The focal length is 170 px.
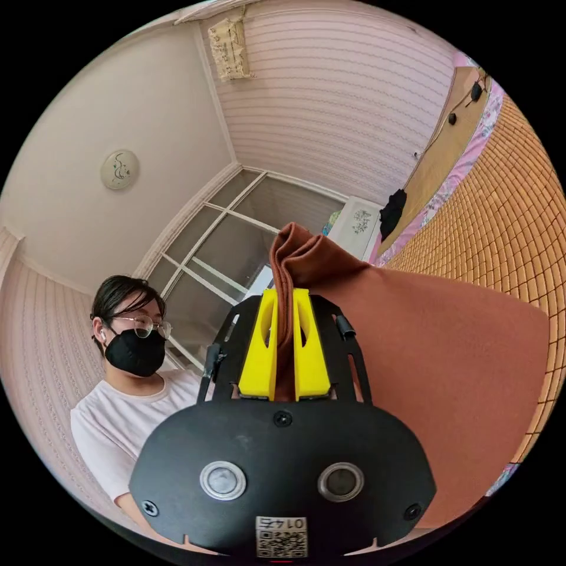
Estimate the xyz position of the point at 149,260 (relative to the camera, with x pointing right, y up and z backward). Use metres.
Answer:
(-2.120, 0.452, -2.073)

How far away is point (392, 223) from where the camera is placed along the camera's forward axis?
1338 millimetres

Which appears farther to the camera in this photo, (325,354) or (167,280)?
(167,280)

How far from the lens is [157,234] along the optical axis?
206.9cm

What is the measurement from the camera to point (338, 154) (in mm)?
1554

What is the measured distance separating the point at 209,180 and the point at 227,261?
4.999 feet

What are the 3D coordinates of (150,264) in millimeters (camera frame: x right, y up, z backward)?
(-2125, 401, -2111)

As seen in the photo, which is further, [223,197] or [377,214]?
[223,197]

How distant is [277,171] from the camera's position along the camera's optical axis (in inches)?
89.99

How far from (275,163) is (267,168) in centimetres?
22.1

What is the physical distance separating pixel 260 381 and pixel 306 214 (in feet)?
8.673

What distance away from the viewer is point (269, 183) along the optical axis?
96.44 inches

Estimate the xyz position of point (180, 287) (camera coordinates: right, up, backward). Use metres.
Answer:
(-1.549, 0.035, -2.196)

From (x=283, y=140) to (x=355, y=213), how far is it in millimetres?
1401

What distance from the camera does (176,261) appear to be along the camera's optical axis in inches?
87.35

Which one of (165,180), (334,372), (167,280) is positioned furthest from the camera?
(167,280)

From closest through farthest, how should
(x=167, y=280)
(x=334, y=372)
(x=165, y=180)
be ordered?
(x=334, y=372) < (x=165, y=180) < (x=167, y=280)

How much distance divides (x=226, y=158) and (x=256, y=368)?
3309 mm

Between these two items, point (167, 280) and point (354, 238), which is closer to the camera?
point (354, 238)

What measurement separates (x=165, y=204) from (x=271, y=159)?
5.730 ft

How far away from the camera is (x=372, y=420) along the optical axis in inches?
1.61

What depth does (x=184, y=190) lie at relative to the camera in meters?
2.019

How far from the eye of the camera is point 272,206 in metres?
2.489
